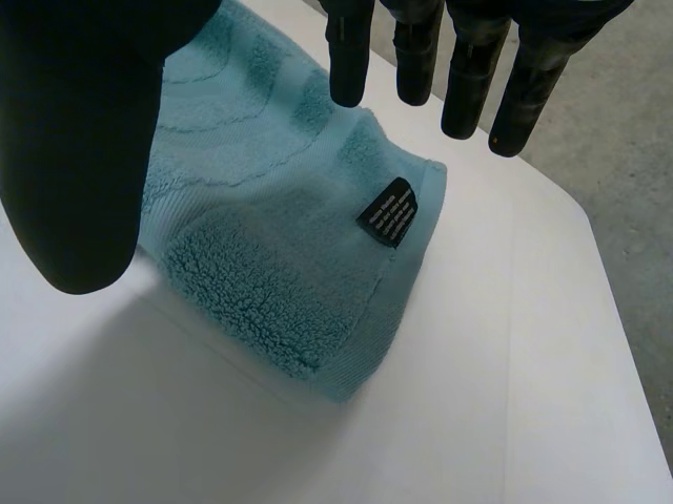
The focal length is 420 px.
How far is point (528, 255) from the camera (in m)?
0.358
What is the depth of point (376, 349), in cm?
17.3
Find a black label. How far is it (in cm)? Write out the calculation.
Location: (387, 210)
Endpoints: (376, 197), (408, 227)
Apparent span = √((408 - 376)² + (227 - 197)²) = 44 px
Actual span ≈ 2.5 cm
Depth = focal length × actual span / apparent span = 420 × 2.5 / 44 = 23.9 cm
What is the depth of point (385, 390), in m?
0.180
